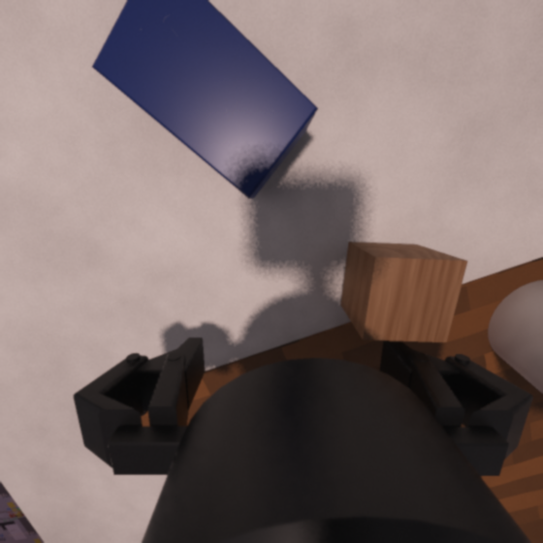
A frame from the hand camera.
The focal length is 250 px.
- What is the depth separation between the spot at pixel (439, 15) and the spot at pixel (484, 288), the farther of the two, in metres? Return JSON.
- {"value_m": 0.029}
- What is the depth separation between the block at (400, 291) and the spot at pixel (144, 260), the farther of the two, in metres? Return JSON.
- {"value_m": 0.032}
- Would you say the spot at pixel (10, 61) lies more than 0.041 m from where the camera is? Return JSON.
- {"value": true}
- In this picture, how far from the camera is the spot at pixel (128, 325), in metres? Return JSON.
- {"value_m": 0.133}
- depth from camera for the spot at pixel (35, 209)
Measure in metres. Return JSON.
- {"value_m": 0.117}
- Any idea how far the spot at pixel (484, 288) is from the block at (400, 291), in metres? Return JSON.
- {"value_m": 0.068}
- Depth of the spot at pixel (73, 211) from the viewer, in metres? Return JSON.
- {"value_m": 0.117}
